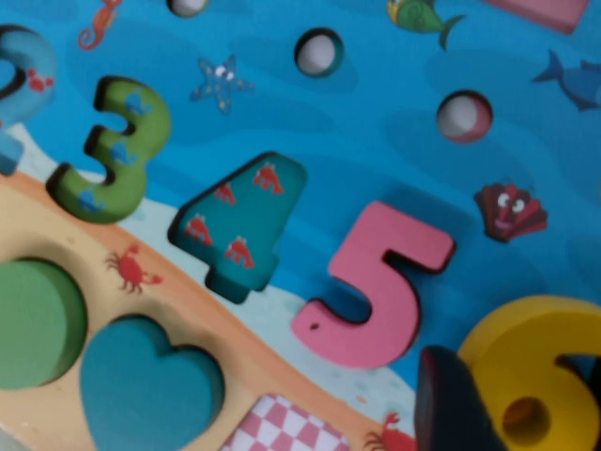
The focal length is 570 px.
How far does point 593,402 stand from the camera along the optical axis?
113 mm

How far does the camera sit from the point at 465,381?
0.317 feet

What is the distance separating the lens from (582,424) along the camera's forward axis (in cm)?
11.8

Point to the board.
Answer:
[376,132]

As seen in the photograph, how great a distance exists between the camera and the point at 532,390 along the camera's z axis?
12.4 cm
